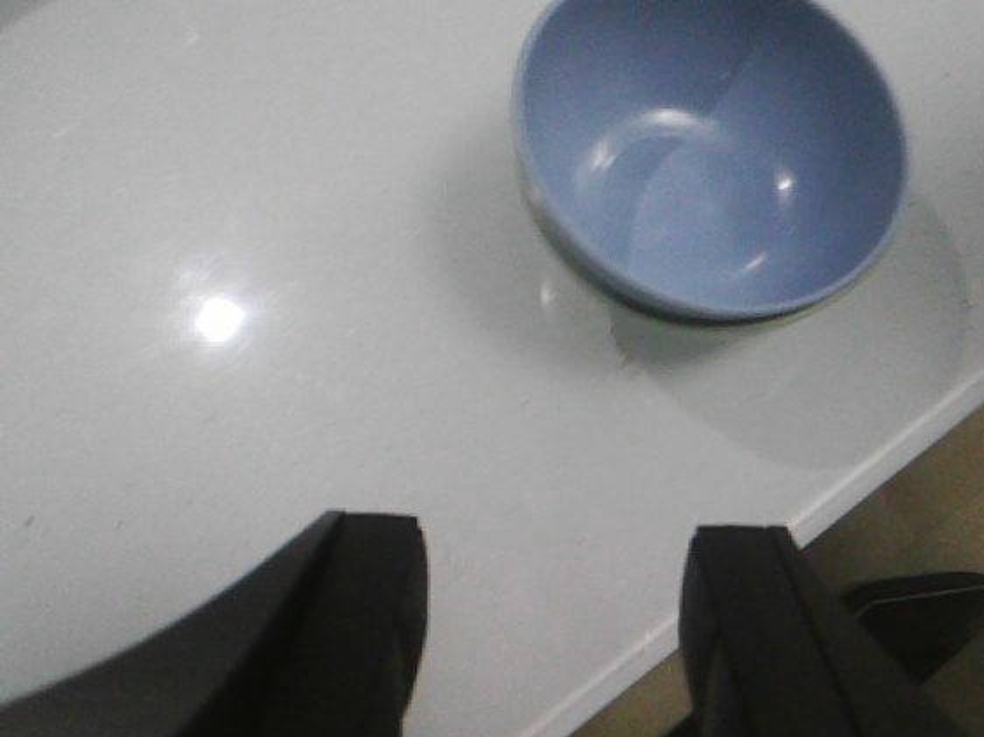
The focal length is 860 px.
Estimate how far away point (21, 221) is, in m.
0.367
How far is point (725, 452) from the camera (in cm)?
32.4
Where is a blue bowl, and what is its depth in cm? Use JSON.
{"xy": [713, 147], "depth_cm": 34.2}
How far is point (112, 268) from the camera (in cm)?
35.8
